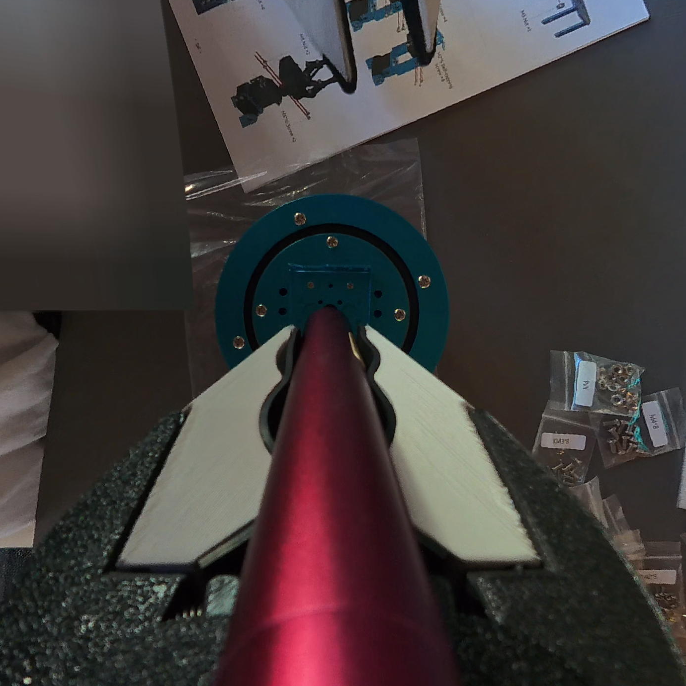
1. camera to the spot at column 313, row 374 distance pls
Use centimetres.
Depth: 9.3 cm.
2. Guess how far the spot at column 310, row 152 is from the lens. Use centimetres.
It's about 28.6 cm away.
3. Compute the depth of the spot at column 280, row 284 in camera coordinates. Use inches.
That's 8.2 in.
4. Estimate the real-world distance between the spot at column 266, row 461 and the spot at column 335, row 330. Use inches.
Best guess: 2.5 in.
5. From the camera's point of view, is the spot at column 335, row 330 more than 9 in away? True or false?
False.
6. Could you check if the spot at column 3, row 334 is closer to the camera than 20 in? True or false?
True.
